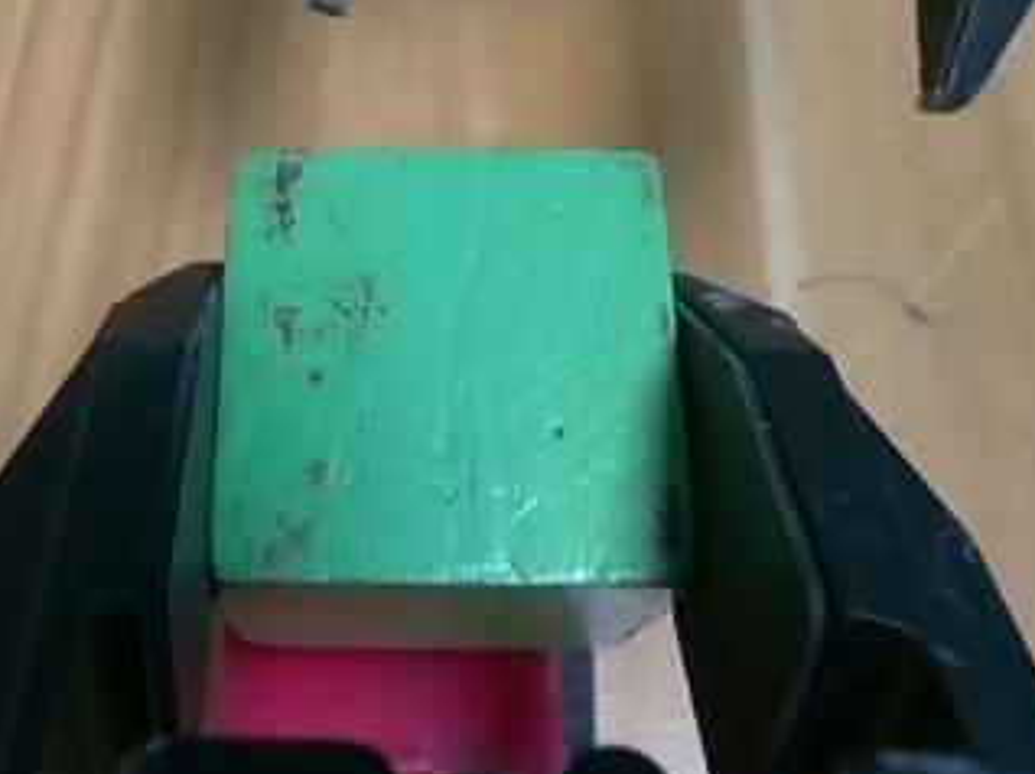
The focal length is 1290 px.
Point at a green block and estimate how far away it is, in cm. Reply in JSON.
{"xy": [454, 453], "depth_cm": 10.4}
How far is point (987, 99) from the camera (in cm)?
24.6
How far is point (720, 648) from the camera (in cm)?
9.5
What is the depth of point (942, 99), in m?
0.14
